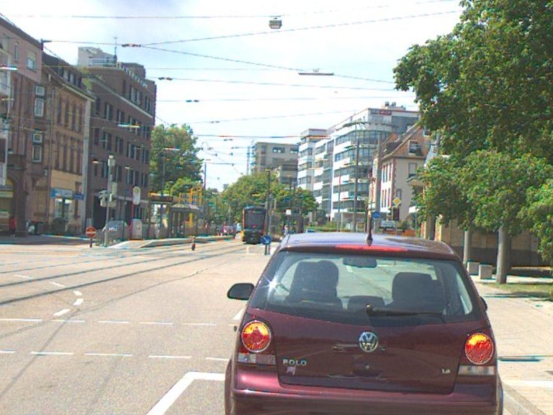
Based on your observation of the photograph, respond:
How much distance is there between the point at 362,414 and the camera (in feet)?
21.8

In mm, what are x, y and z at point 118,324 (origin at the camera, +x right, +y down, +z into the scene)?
(-2283, 1637, 18048)

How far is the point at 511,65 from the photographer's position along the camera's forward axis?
27.6 metres

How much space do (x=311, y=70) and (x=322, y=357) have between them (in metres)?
53.8

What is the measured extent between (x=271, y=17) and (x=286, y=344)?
38.0 meters

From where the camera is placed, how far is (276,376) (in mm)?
6768

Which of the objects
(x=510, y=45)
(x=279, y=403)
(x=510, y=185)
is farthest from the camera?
(x=510, y=185)

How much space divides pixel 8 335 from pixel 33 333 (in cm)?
55

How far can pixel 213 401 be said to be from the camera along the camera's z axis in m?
10.5

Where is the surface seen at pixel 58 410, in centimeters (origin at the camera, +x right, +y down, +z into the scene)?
(-172, 153, 985)

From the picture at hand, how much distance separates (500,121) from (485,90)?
3775 millimetres

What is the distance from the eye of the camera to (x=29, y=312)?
20.6 meters

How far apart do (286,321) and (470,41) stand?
21.4m

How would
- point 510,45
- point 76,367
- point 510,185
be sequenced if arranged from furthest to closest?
point 510,185 > point 510,45 > point 76,367

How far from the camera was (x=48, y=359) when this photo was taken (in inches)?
530

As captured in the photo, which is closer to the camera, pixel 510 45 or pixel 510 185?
pixel 510 45

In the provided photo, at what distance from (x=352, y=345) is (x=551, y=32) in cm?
1999

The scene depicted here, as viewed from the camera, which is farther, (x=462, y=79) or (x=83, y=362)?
(x=462, y=79)

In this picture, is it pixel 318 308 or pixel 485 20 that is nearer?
pixel 318 308

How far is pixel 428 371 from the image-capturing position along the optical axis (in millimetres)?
6683

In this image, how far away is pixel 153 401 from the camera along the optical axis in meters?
10.4

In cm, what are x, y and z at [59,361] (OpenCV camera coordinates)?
(-234, 158, 1342)

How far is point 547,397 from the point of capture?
10792 millimetres
